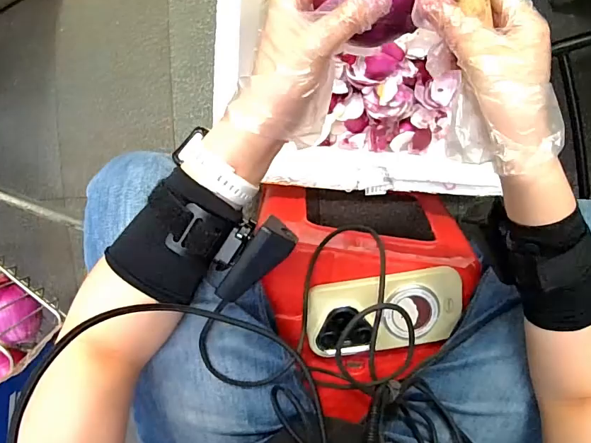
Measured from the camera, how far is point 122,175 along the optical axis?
1.119 feet

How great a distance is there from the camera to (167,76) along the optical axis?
866mm

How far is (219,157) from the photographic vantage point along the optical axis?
0.275 meters

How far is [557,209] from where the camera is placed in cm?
23.7

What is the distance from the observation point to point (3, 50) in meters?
0.891

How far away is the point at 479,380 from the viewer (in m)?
0.364

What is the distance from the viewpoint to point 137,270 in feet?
0.955

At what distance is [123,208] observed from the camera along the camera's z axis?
0.335 meters

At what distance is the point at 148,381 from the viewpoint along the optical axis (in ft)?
1.193
